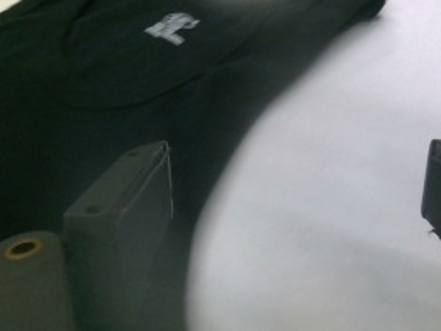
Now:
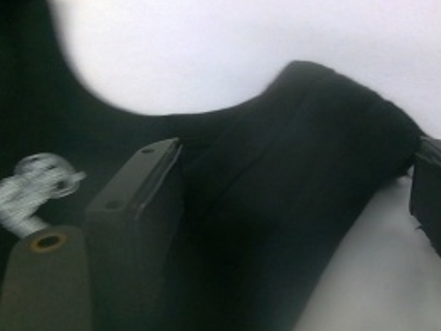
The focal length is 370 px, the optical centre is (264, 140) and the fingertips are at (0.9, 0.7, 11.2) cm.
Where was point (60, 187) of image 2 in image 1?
[187, 25]
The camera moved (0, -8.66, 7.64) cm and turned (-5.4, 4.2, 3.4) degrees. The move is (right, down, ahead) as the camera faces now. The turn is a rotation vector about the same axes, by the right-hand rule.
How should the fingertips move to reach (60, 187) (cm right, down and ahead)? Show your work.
Match in image 1: (187, 25)
Lens distortion: small
With the camera's turn undone = (187, 25) rotated by (5.4, -4.2, -3.4) degrees = (147, -11)
Shift in y = -11 - 187 = -198 px
Pixels from centre = -11 - 140 = -151 px
Depth = (focal length * move down - pixels from centre * move ahead) / shift = (370 * (-8.66) - (-151) * 7.64) / (-198) = (-3204.2 - (-1153.64)) / (-198) = -2050.56 / (-198) = 10.4 cm
Right of the camera = (x - centre x) * depth / focal length = (60 - 264) * 10.4 / 370 = -5.7 cm
Down from the camera = (y - centre y) * depth / focal length = (187 - 140) * 10.4 / 370 = 1.3 cm
From the fingertips = (right, down, depth) - fingertips = (-5.7, 1.3, 10.4) - (0.9, 0.7, 11.2) = (-6.6, 0.6, -0.8) cm
Between the fingers? no
